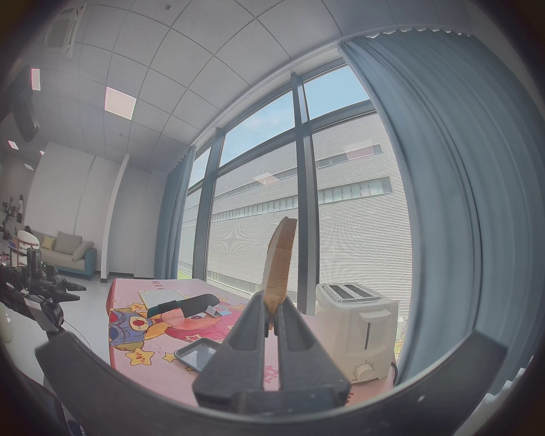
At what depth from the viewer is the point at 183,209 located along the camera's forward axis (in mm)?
2213

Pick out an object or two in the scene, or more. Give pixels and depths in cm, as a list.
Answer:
- toaster (356,327): 18.1 cm

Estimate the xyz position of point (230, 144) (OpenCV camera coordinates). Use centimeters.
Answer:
(-60.2, -107.0, 196.1)

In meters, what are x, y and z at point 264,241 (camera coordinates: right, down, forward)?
(-0.064, 0.189, 1.161)

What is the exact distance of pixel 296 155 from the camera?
39.77 inches

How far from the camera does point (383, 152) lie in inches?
27.35

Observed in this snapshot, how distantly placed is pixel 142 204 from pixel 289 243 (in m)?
4.272

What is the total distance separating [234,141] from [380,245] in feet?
6.777

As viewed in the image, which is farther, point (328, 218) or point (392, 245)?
point (328, 218)

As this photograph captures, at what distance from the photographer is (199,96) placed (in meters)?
1.506

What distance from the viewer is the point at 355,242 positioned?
2.396ft

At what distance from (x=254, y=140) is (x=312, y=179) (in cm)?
95.8

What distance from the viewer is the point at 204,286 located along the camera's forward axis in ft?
2.750

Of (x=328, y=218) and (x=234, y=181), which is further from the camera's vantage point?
(x=234, y=181)

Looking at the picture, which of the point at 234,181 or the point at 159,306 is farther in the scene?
the point at 234,181

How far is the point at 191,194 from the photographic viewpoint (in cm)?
241.2

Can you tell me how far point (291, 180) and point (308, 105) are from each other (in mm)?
779

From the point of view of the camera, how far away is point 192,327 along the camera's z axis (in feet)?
1.145
